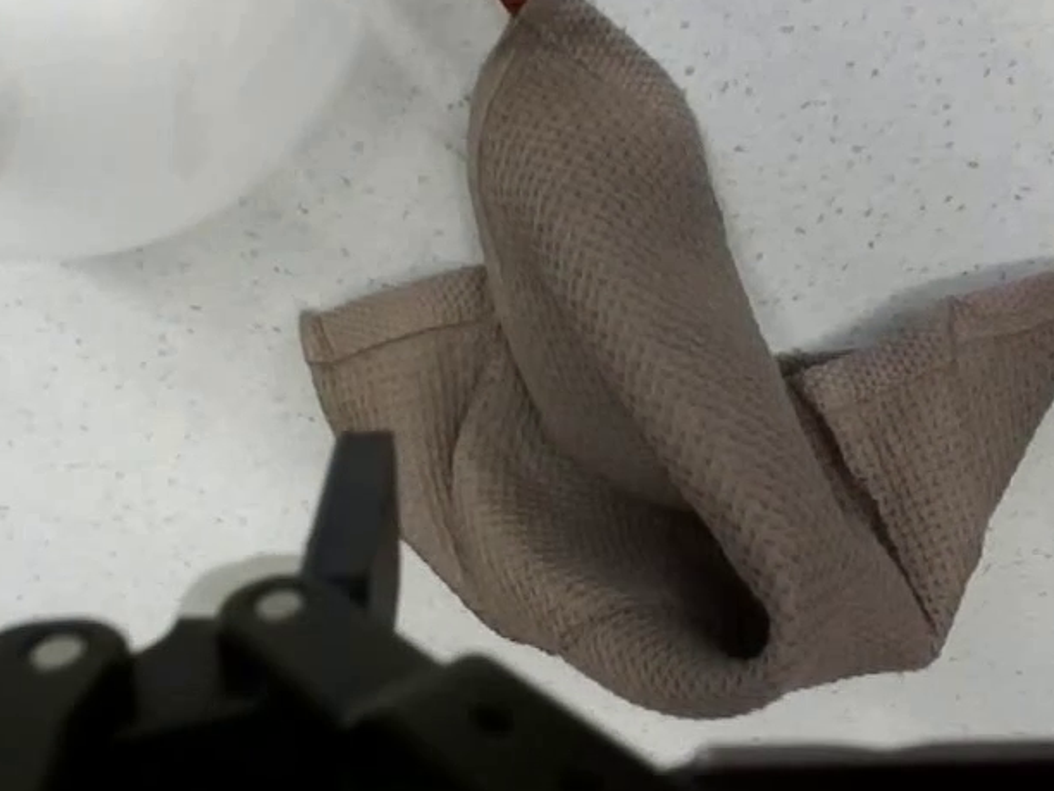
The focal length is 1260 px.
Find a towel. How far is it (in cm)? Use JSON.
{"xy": [698, 505], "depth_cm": 32.0}
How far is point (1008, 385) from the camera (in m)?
0.41
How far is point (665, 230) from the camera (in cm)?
35.0
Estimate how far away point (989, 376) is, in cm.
40.8
